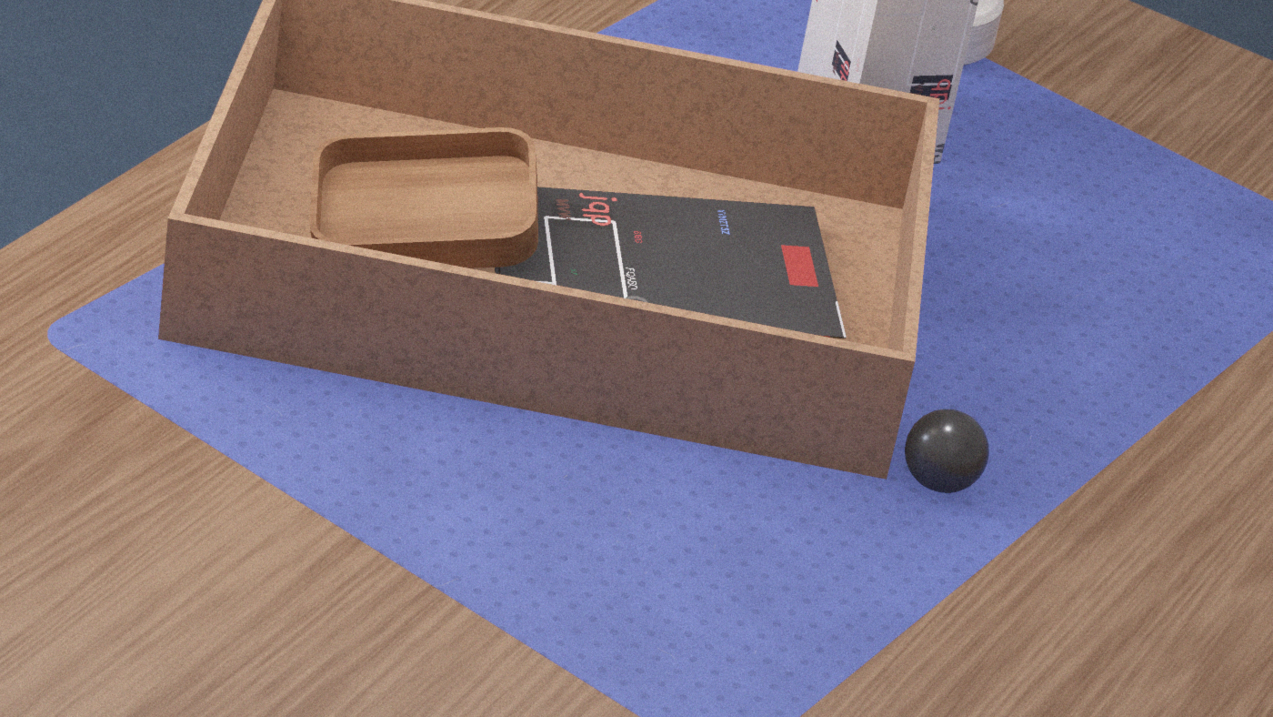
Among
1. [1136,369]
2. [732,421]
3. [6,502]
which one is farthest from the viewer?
[1136,369]

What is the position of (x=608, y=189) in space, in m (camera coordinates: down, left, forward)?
(-0.095, 0.016, 1.917)

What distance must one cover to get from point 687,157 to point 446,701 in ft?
1.601

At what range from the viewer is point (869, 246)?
6.264 ft

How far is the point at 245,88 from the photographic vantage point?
6.028 feet

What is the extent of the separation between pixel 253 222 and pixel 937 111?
0.385 meters

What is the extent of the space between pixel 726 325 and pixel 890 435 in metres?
0.104

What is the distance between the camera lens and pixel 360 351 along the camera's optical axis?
173.5cm

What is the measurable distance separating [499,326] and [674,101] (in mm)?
261

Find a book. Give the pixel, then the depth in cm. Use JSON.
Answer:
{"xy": [688, 256], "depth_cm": 184.9}

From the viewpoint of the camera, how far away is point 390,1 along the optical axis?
190.9 cm

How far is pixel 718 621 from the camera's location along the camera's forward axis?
5.345ft

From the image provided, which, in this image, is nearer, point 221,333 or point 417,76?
point 221,333

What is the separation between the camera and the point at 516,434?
1725mm

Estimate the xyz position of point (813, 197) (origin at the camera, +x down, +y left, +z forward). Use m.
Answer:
(-0.092, -0.101, 1.941)

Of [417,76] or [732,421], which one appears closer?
[732,421]

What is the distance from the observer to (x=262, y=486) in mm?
1662

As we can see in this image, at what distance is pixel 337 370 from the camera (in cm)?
174.3
